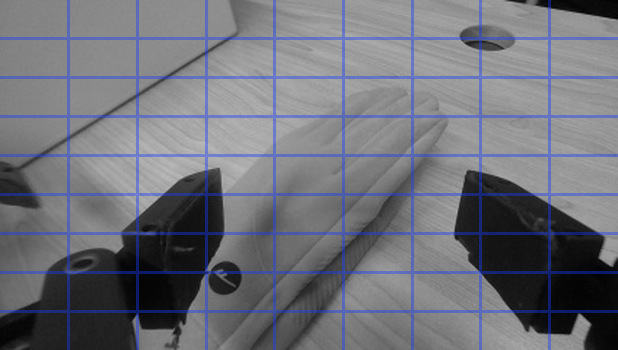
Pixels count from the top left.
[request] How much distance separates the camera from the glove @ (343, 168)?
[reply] Looks like 6.9 inches.
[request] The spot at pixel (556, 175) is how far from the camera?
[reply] It's roughly 8.0 inches from the lens.
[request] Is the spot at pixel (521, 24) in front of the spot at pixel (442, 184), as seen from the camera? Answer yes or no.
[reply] no
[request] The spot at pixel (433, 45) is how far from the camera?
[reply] The spot at pixel (433, 45) sits about 12.3 inches away.
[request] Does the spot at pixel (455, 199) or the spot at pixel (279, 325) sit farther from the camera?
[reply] The spot at pixel (455, 199) sits farther back.
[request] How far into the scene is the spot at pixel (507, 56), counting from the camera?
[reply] Approximately 11.4 inches.
